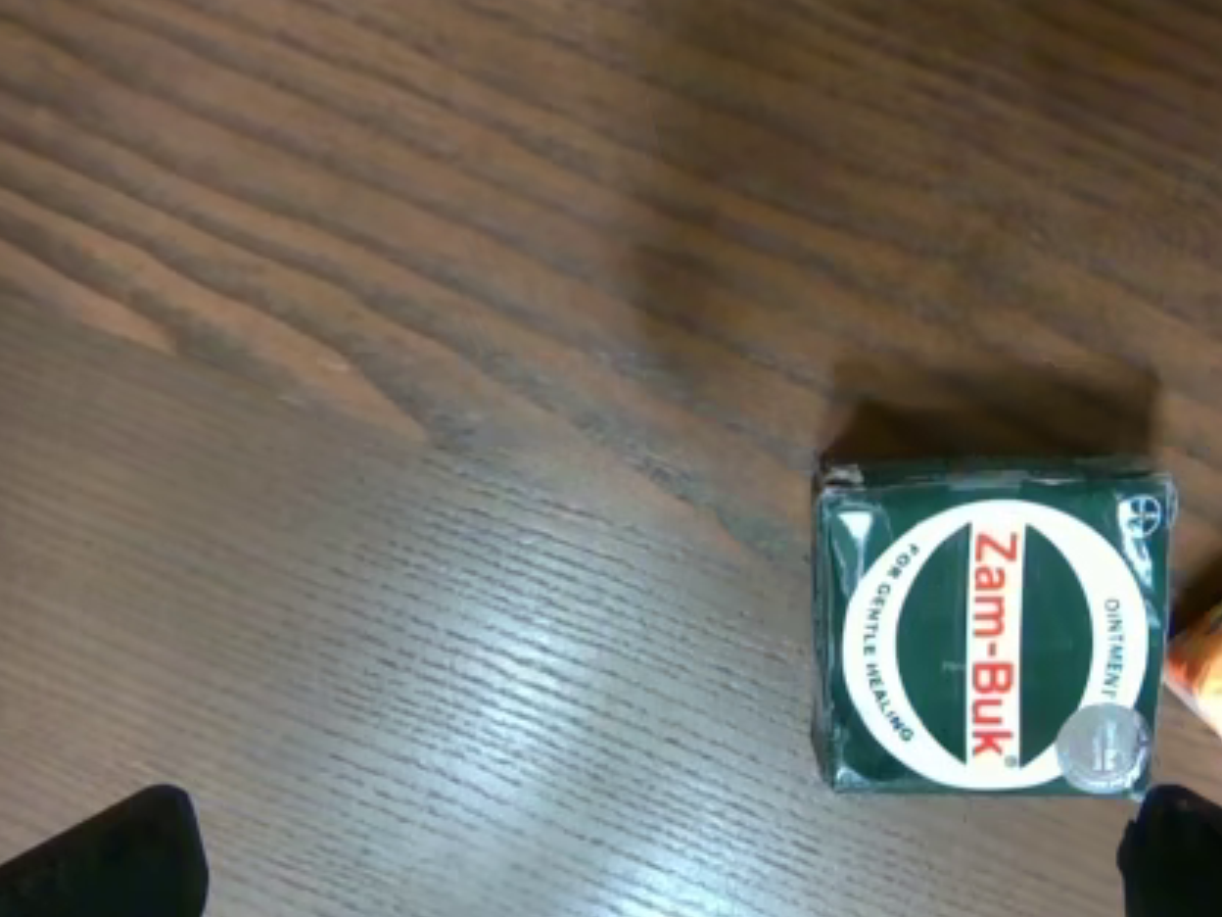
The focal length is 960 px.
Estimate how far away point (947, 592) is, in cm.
17.4
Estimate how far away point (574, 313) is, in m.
0.20
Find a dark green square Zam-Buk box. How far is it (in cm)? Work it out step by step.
Location: (988, 562)
Endpoints: (818, 627), (1164, 627)
Size in the image = 1164 − 818 = 346 px
Real size ≈ 6.2 cm
Depth = focal length × real size / size in the image = 960 × 6.2 / 346 = 17.2 cm
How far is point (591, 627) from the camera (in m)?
0.21
